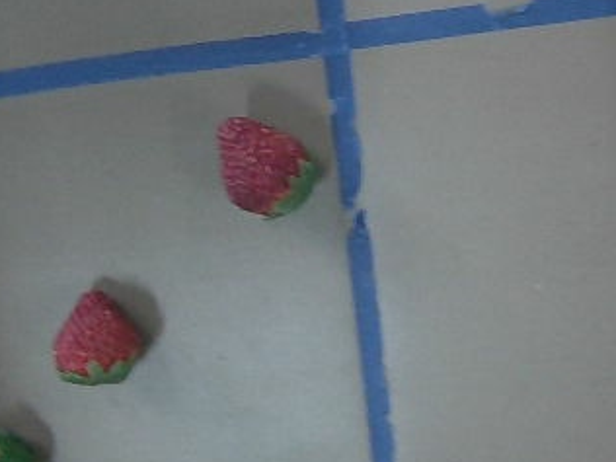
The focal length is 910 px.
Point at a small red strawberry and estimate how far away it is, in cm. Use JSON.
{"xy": [269, 170], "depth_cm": 31.2}
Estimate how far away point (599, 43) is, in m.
0.315
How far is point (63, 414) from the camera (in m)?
0.377
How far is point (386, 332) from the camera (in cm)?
35.0
